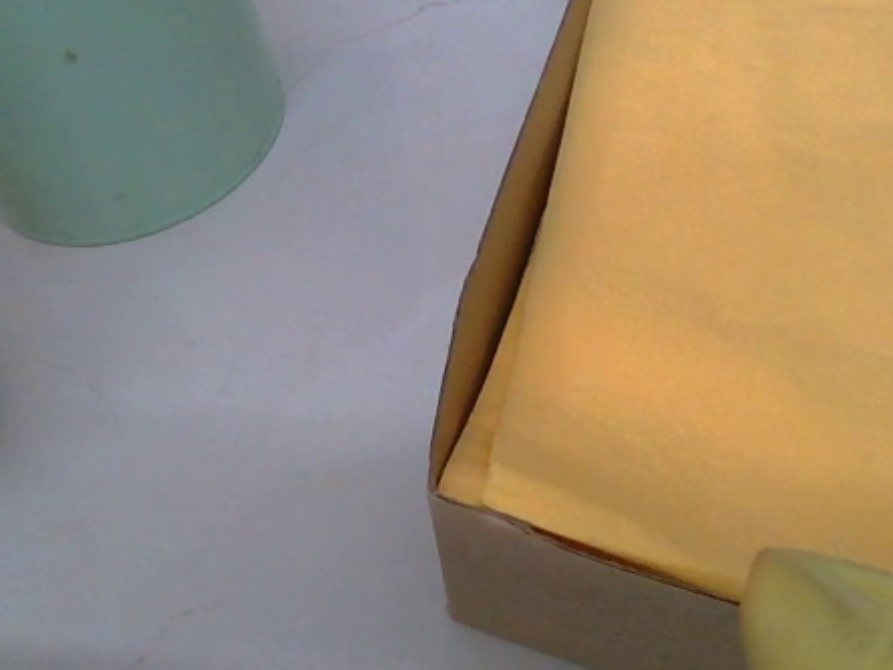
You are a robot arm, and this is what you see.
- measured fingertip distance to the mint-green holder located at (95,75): 15.1 centimetres
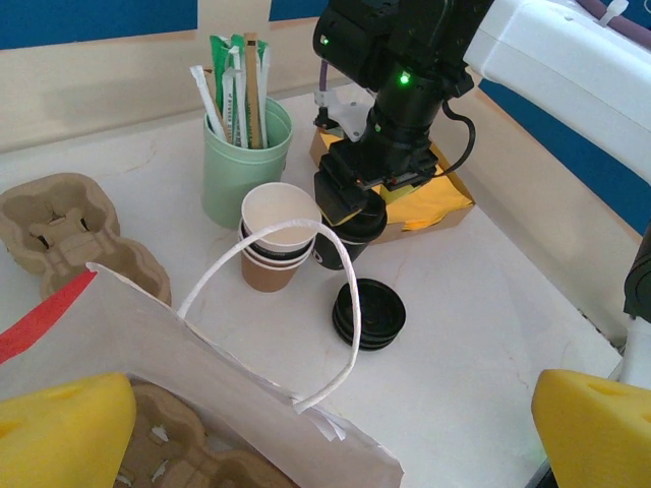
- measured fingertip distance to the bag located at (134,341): 26.5 centimetres
